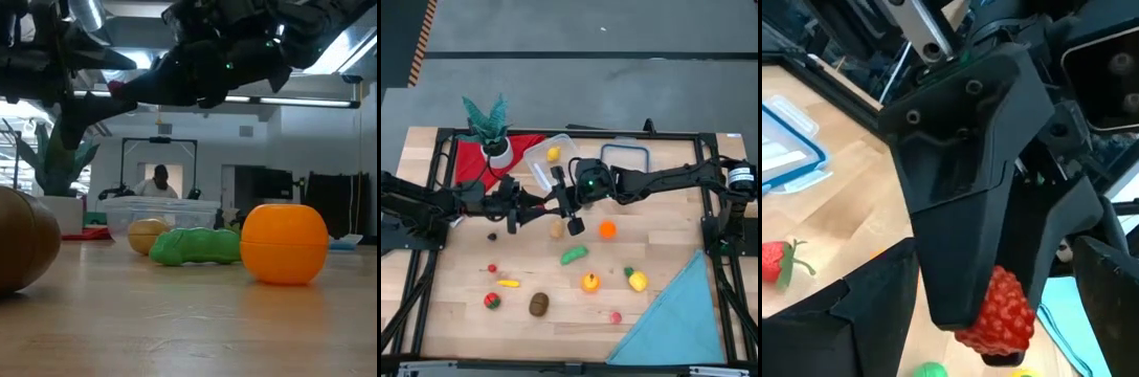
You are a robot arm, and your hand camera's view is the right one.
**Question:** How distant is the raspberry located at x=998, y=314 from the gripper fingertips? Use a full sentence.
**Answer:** The gap from the gripper tips to the raspberry located at x=998, y=314 is around 0.026 metres.

